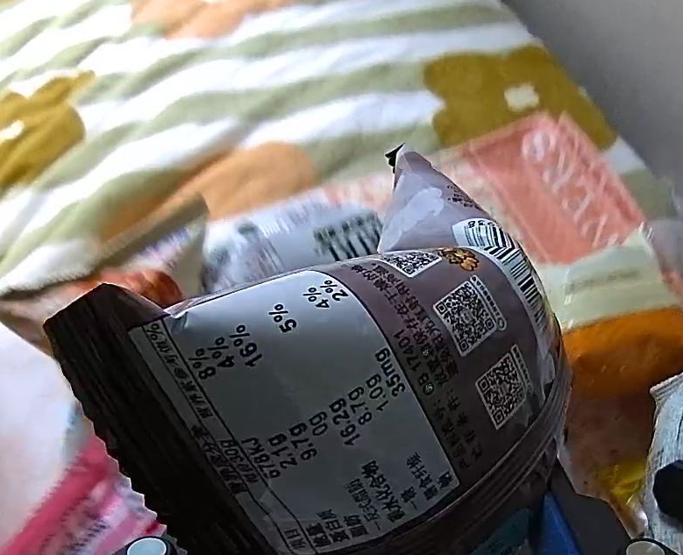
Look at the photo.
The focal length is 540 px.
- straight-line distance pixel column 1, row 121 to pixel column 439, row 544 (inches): 33
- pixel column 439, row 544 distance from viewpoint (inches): 3
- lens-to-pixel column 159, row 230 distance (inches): 9
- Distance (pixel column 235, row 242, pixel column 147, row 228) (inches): 2
